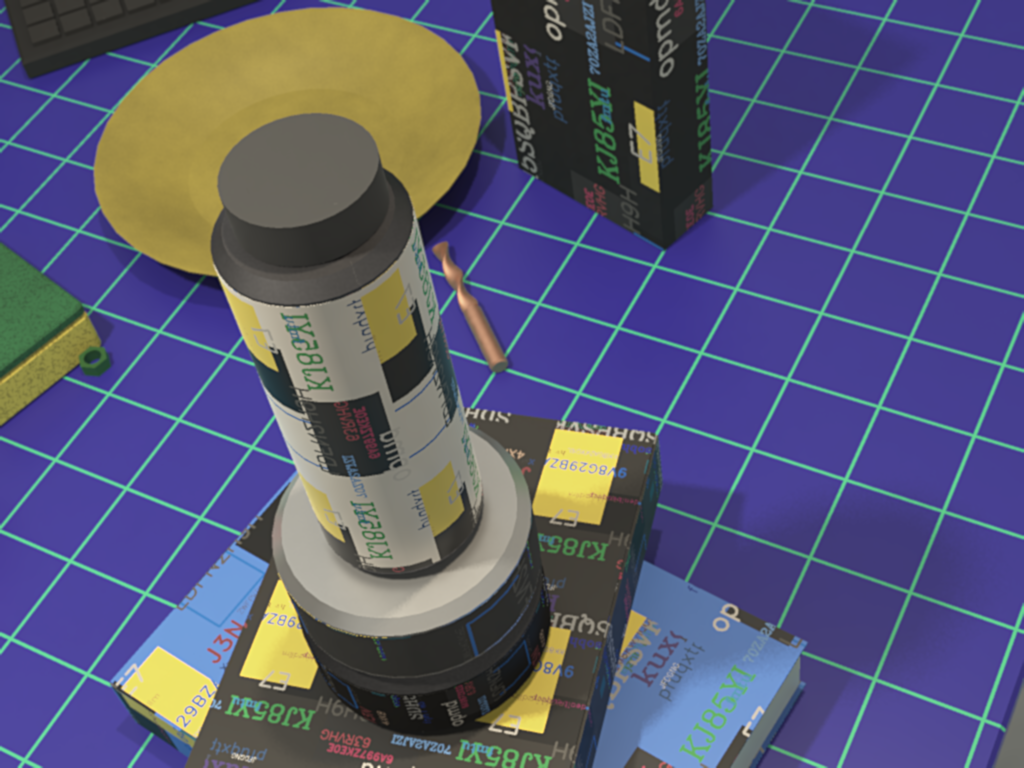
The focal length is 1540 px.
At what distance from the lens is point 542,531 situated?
0.566 m

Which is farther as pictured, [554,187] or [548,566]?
[554,187]

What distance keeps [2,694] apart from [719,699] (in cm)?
29.4

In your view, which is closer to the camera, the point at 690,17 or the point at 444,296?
the point at 690,17

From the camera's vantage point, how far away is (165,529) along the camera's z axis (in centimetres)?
67.1

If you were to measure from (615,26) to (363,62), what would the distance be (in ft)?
0.750

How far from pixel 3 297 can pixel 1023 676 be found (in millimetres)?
485

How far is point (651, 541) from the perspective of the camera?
0.636m

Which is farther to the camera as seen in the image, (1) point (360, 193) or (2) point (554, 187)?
(2) point (554, 187)

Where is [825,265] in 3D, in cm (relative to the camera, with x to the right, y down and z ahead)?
(14.7, -5.5, 71.8)

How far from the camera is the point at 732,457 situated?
0.657m

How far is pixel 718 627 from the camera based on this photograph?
57.0cm

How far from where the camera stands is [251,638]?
55.4 cm

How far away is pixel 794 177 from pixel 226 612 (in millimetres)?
351

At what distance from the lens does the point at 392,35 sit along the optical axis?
83.4 cm

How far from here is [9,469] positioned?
704mm

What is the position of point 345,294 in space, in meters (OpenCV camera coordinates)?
(-0.041, -0.022, 0.378)
